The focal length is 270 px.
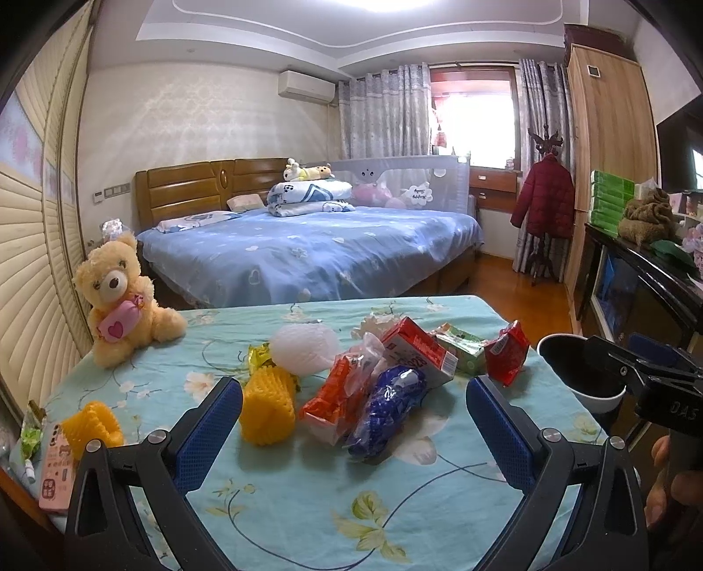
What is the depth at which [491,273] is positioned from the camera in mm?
2173

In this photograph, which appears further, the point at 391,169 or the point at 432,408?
the point at 391,169

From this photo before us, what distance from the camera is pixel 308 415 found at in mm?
236

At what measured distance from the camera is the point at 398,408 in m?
0.249

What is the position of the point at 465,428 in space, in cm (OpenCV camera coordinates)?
(11.6, 13.3, 24.7)

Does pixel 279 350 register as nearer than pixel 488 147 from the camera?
Yes

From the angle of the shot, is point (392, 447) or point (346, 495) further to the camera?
point (392, 447)

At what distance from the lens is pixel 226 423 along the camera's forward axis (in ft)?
0.293

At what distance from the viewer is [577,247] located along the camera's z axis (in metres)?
1.498

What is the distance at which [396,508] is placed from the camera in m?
0.173

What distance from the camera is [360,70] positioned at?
2319 mm

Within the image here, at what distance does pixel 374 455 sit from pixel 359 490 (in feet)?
0.135

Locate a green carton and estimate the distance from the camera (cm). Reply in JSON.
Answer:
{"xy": [461, 351], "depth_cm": 31.9}

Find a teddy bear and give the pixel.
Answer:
(118,298)

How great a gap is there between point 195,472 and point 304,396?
0.806ft

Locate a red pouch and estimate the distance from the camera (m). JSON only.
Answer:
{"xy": [507, 358], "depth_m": 0.300}

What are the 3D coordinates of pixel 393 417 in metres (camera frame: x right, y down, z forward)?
(0.036, 0.111, 0.242)

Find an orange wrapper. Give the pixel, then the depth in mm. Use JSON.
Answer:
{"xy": [331, 399], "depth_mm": 251}

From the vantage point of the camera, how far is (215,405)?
0.083m

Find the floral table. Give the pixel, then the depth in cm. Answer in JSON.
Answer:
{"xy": [307, 505], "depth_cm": 17.6}

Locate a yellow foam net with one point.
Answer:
[267, 410]

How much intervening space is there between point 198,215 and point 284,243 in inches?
66.64

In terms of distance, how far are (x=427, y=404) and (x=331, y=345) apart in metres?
0.129
